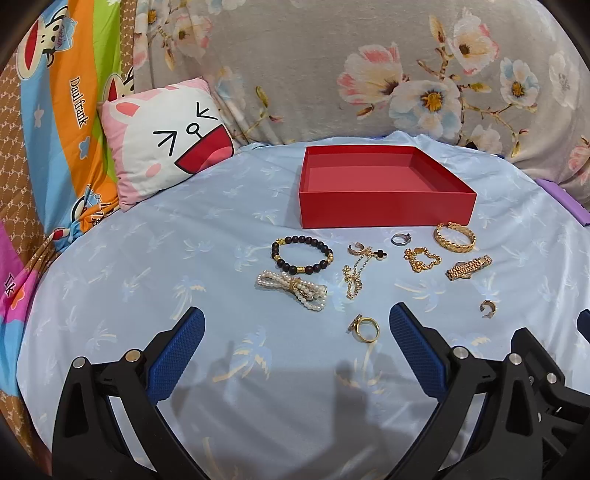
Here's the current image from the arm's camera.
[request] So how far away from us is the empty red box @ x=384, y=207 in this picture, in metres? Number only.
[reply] 0.256
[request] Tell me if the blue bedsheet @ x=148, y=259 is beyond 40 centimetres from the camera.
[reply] no
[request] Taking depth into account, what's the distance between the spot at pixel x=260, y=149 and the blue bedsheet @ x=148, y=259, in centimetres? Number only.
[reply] 43.3
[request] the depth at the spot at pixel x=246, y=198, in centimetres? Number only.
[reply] 38.2
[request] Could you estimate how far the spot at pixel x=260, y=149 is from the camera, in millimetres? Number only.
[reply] 580
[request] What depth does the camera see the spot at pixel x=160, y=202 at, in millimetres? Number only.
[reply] 424
